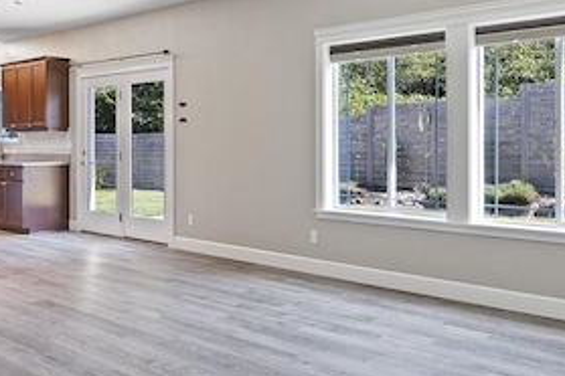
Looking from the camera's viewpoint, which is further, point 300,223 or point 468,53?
point 300,223

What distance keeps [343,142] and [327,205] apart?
1.91ft

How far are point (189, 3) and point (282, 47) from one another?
1559 millimetres

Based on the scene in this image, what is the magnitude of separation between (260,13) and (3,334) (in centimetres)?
358

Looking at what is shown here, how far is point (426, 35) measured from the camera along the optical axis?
15.9ft

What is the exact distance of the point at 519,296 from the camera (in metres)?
4.35

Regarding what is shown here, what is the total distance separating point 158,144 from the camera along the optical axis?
7397 mm

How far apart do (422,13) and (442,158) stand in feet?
3.81

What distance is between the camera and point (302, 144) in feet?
18.7

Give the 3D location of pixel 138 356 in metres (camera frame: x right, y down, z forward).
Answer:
(-0.80, 0.93, 3.64)

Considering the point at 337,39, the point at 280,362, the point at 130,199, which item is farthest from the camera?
the point at 130,199

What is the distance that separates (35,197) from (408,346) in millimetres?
6186

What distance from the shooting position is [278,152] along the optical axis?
5.91m

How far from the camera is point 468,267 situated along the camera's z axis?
463cm

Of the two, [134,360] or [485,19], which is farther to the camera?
[485,19]

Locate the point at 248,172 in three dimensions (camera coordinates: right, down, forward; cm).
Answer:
(-33, -17, 622)

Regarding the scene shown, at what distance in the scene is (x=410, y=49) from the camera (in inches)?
194

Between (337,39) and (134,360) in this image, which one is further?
(337,39)

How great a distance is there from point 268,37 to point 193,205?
6.75ft

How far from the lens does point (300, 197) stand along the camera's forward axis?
18.9ft

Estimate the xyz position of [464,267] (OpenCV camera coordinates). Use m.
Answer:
(1.37, 0.59, 4.66)

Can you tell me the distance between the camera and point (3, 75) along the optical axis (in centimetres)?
905

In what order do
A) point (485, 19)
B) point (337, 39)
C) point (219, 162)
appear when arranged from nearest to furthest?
point (485, 19)
point (337, 39)
point (219, 162)
